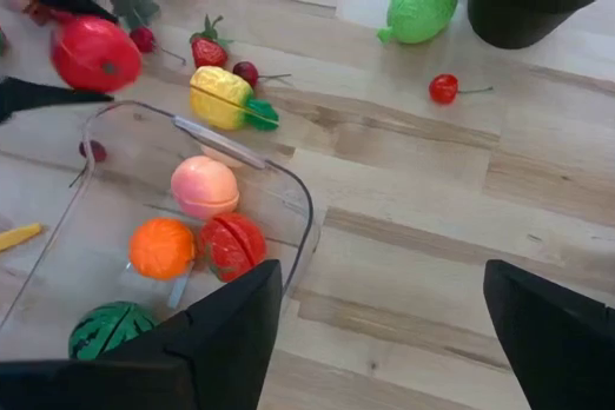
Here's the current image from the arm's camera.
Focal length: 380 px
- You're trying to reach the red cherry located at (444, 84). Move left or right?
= right
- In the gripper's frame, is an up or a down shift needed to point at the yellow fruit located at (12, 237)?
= down
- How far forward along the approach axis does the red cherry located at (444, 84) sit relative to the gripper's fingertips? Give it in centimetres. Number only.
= 25.6
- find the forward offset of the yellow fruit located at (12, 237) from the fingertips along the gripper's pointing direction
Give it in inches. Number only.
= 8.7
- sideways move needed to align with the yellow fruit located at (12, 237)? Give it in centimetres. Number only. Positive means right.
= -32.7
